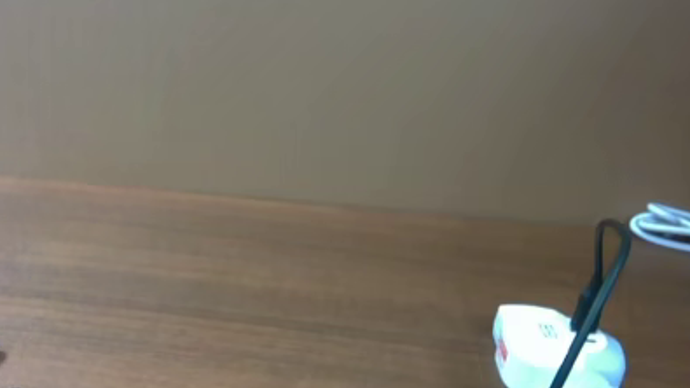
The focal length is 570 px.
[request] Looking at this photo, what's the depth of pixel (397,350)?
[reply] around 41.4 centimeters
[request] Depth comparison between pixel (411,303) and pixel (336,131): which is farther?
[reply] pixel (336,131)
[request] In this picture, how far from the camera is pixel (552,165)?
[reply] around 63.2 centimeters
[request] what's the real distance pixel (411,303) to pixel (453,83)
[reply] around 24.5 centimeters
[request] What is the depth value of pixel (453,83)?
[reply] around 59.8 centimeters
